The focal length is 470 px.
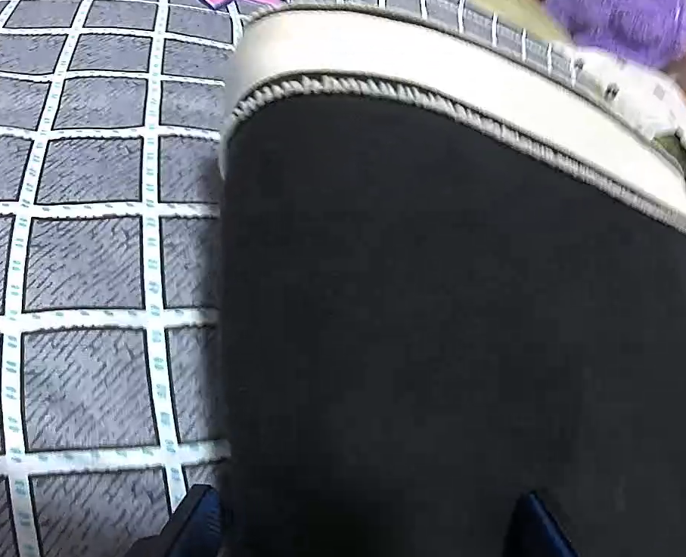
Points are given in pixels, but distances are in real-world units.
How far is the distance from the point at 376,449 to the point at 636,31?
1.20 meters

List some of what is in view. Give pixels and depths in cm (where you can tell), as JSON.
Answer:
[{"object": "white waistband", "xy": [453, 72]}, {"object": "grey checked blanket", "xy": [37, 255], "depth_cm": 11.5}]

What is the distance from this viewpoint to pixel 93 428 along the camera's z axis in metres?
0.10

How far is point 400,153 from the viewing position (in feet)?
0.42

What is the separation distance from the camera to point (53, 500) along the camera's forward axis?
0.08 m

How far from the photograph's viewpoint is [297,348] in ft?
0.32

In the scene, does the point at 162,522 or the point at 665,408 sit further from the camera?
the point at 665,408

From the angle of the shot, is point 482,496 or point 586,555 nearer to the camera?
point 586,555

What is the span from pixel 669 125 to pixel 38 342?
95.9 centimetres

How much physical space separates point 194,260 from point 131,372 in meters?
0.04

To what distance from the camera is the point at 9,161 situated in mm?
126

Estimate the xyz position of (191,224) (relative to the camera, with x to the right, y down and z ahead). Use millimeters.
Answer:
(-49, -19, 145)

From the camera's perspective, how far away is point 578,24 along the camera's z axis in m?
0.95

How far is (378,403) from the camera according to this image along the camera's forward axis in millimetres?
96

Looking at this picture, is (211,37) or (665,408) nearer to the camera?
(665,408)

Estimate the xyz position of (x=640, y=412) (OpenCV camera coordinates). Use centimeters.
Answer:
(10.6, 4.3, 13.6)

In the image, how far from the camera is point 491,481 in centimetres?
9.8

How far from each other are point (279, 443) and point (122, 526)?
0.04 m
